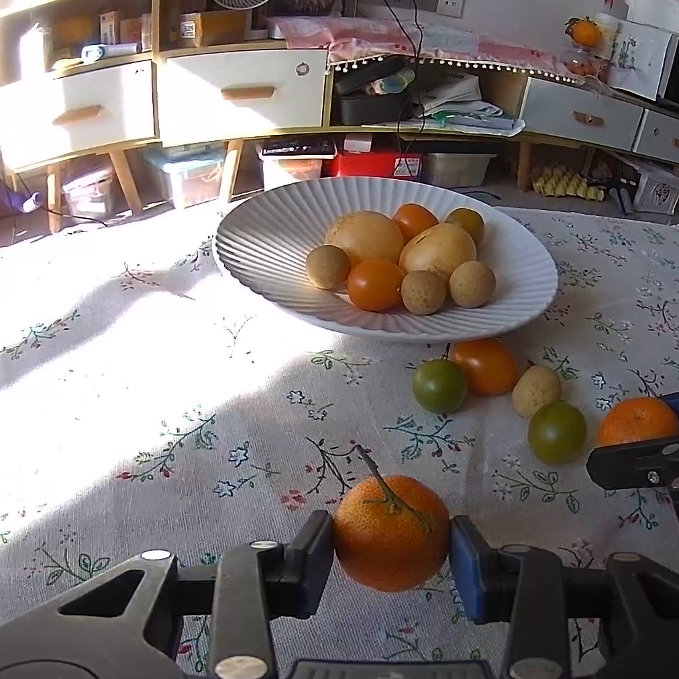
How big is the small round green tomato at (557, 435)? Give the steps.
Real span ≈ 2.9 cm
Opposite edges: (557, 402), (557, 464)
Apparent span = 464 - 402 = 62 px
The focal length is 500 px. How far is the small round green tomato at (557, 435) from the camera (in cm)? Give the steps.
Distance = focal length × real span / apparent span = 500 × 2.9 / 62 = 23.4 cm
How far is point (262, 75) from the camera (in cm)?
87.7
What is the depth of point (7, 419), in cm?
19.5
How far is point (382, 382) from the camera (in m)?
0.25
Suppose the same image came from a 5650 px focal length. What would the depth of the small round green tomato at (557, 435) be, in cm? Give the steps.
Distance = focal length × real span / apparent span = 5650 × 2.9 / 62 = 264.3 cm
